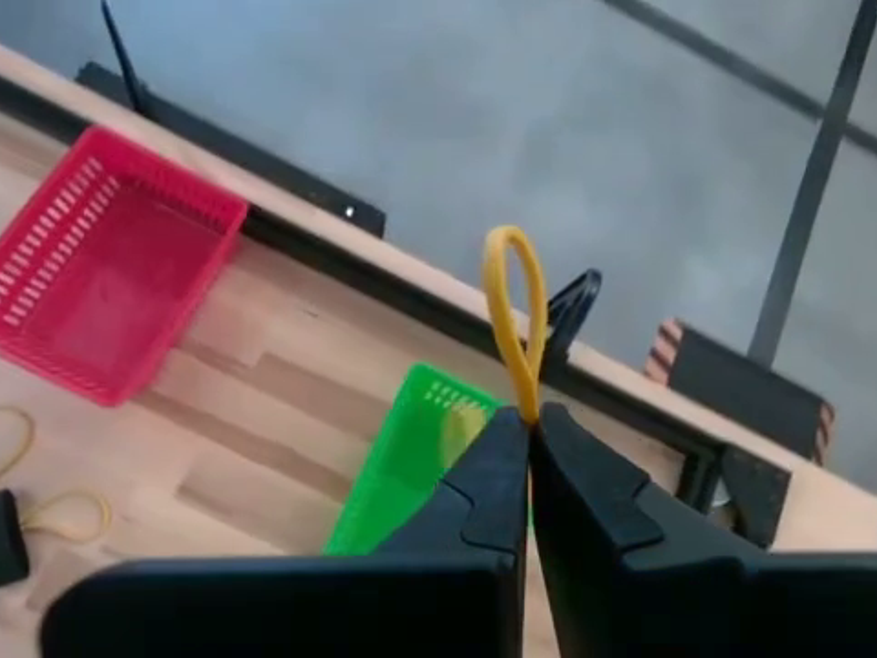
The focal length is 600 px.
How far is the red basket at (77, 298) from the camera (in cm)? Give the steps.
Physical size ≈ 15.1 cm
Edges: (31, 370), (161, 160)
Apparent size = √((161 − 31)² + (370 − 160)²) = 247 px
Depth = focal length × physical size / apparent size = 600 × 15.1 / 247 = 36.7 cm
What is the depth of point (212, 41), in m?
1.385
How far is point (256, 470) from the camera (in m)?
0.405
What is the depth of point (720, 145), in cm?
163.4
